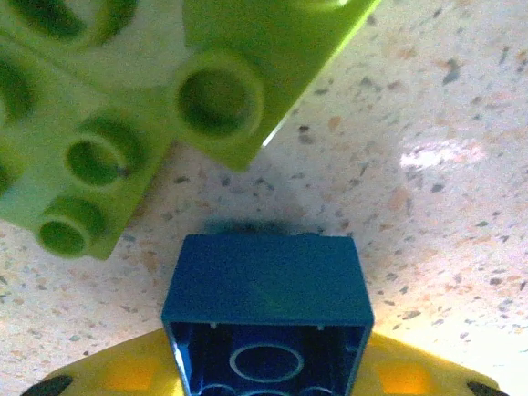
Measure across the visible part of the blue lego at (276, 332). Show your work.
True span: about 3.1 cm
Endpoints: (167, 332), (369, 332)
Span in the image = 369 - 167 = 202 px
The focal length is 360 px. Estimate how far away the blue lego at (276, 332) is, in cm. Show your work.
Distance = focal length * true span / span in the image = 360 * 3.1 / 202 = 5.5 cm
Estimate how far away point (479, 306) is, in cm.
8.6
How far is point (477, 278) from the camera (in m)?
0.080
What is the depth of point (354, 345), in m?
0.057
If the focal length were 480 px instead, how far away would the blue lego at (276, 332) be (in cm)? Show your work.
Distance = focal length * true span / span in the image = 480 * 3.1 / 202 = 7.4 cm
